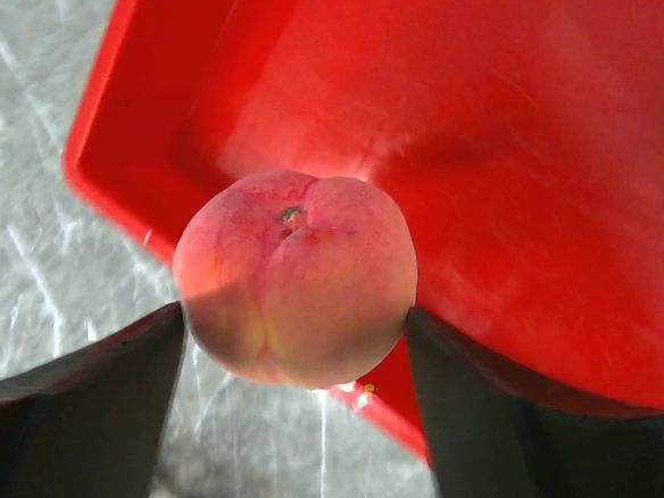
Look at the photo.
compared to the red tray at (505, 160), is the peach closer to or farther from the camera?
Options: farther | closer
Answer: closer
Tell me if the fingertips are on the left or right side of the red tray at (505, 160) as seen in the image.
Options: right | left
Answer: left
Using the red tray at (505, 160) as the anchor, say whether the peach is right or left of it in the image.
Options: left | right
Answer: left
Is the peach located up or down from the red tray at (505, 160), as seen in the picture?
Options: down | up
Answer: down
